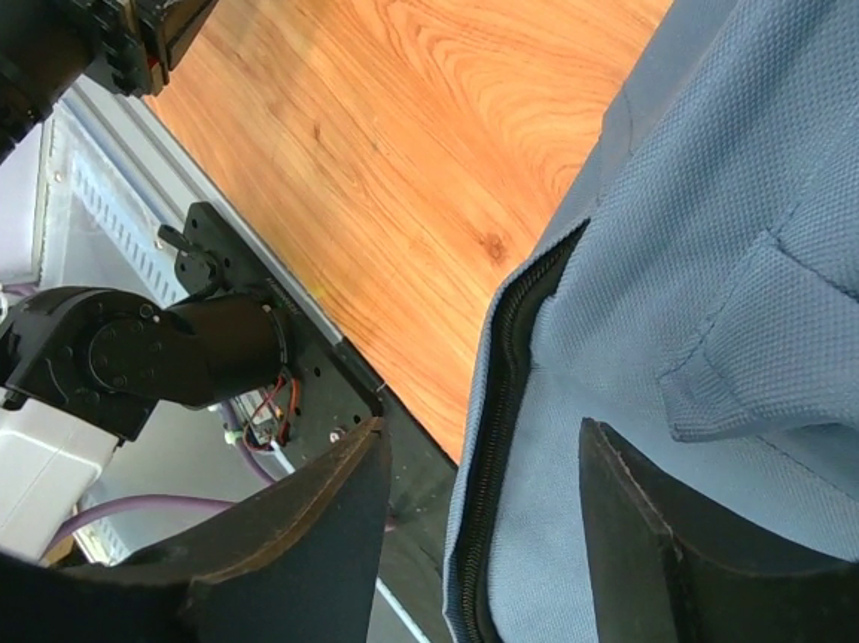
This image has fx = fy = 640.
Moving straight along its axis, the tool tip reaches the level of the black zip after 3 centimeters.
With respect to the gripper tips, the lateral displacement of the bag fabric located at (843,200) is 7 centimeters to the right.
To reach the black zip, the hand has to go right.
